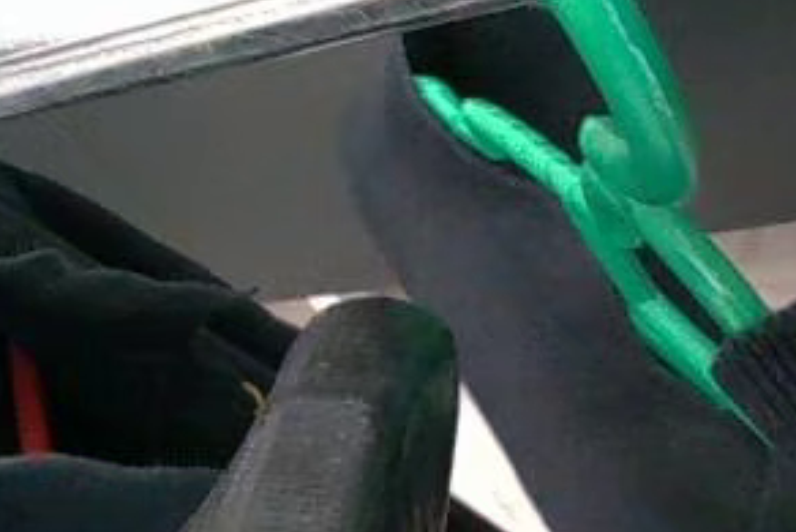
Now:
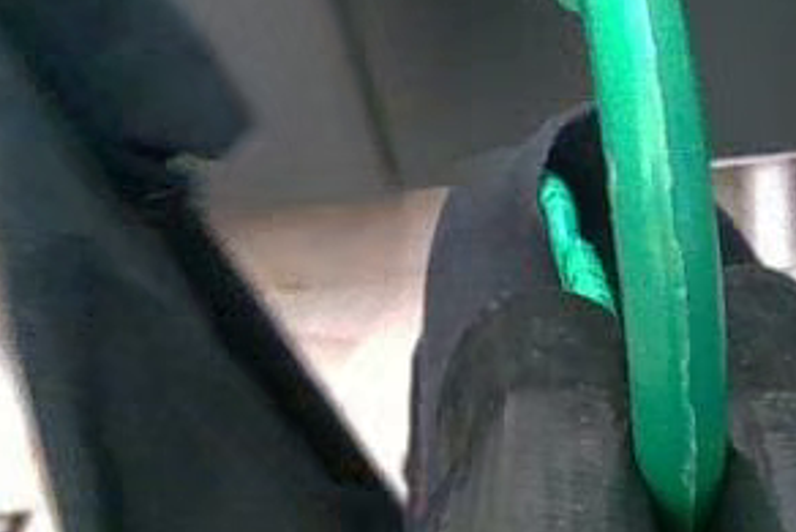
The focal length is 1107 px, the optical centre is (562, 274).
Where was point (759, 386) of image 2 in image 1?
on the gripper
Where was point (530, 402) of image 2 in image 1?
on the gripper
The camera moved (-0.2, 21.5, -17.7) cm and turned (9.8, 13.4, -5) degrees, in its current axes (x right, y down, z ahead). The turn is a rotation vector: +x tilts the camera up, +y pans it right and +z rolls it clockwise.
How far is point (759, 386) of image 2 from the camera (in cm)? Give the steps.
In image 1: it moves with the camera, so can't triangulate
Depth by eye: about 7.1 cm
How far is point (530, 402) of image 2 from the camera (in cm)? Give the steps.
In image 1: it moves with the camera, so can't triangulate
Depth by eye: about 7.0 cm
